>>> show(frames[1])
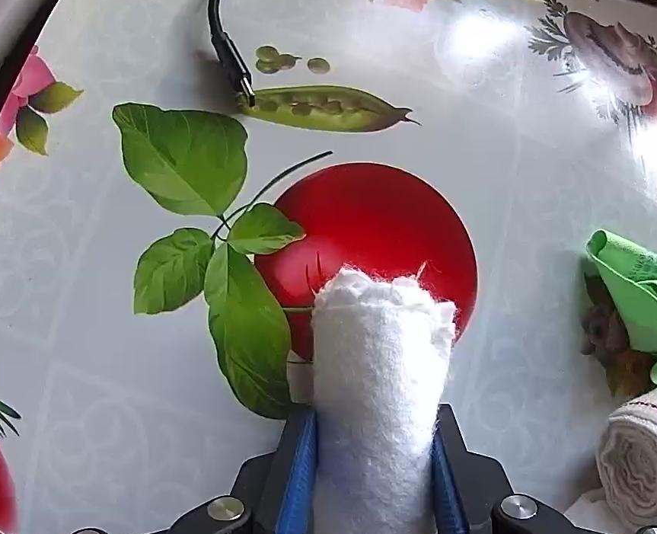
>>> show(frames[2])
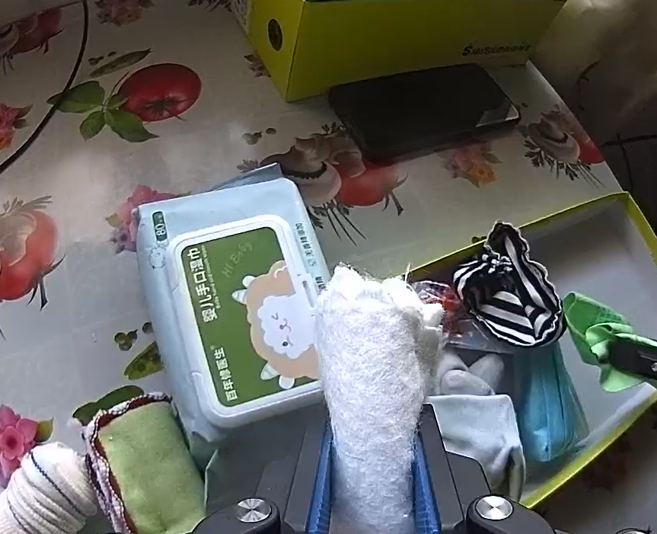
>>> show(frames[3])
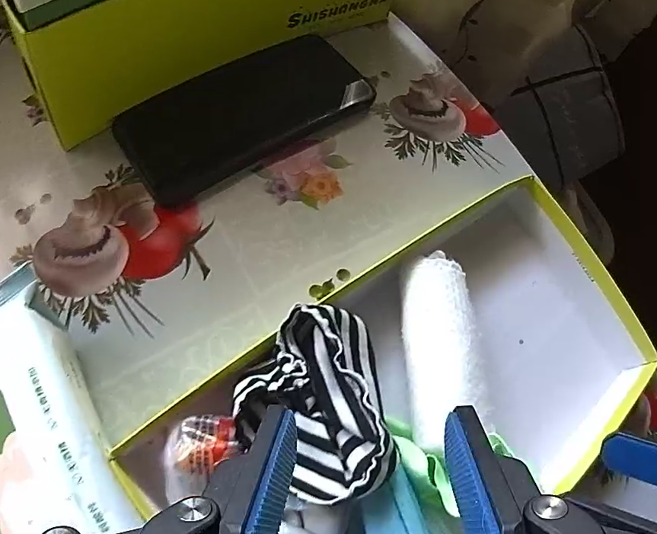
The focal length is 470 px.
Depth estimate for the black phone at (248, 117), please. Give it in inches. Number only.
10.8
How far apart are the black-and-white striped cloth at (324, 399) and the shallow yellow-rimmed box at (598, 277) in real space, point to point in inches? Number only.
7.7
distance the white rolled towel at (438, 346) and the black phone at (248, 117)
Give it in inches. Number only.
6.9
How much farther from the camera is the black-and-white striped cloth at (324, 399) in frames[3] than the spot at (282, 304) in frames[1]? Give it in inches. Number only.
2.0
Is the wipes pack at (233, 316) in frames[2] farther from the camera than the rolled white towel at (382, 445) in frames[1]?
yes
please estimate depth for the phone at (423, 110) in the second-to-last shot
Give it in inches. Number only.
14.2
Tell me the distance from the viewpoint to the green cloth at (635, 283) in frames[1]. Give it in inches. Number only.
5.3
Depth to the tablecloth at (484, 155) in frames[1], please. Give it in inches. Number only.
6.1
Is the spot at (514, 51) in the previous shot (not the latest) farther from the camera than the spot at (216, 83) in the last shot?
yes
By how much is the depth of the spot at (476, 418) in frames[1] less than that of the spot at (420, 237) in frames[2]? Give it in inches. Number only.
7.3
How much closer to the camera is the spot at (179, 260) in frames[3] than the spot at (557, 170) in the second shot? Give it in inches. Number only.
5.4
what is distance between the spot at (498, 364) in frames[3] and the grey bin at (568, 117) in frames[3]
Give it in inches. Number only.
19.3
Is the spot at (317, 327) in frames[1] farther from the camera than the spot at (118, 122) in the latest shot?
no
